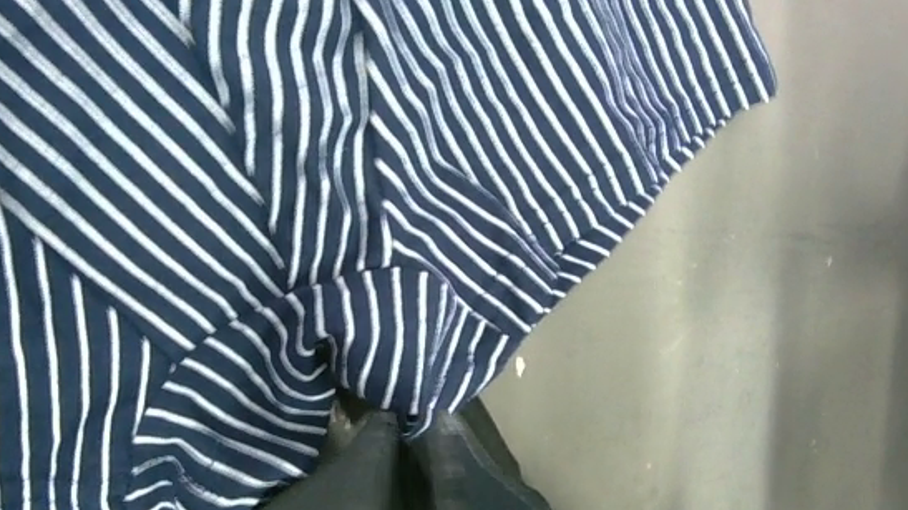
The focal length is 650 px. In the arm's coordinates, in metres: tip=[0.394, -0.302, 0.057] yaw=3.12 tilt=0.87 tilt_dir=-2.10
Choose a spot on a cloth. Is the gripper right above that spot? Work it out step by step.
Cloth: pixel (191, 188)
Going straight down, the gripper lands at: (409, 426)
Offset right in the image ≈ -0.040 m
Offset up in the image ≈ 0.054 m
Image right, in the arm's axes = (cos(yaw), sin(yaw)) = (cos(3.12), sin(3.12)) = (-1.000, 0.022)
Image up, in the arm's axes = (-sin(yaw), cos(yaw)) = (-0.022, -1.000)
Move = offset right × image right + offset up × image up = -0.040 × (-1.000, 0.022) + 0.054 × (-0.022, -1.000) = (0.039, -0.055) m
New position = tip + move = (0.394, -0.302) + (0.039, -0.055) = (0.433, -0.357) m
Length of the move = √(0.039² + (-0.055)²) = 0.067 m
Lined up (within 0.02 m)? 0.067 ≥ 0.02, so no
